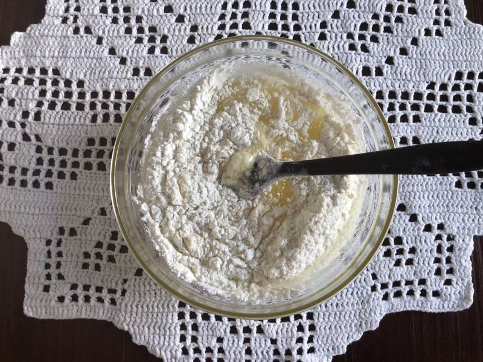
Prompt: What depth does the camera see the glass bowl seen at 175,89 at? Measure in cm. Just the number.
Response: 46.0

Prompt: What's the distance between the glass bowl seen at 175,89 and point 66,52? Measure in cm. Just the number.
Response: 12.2

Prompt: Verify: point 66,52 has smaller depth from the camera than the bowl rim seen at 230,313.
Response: no

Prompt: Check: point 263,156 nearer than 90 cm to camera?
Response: yes

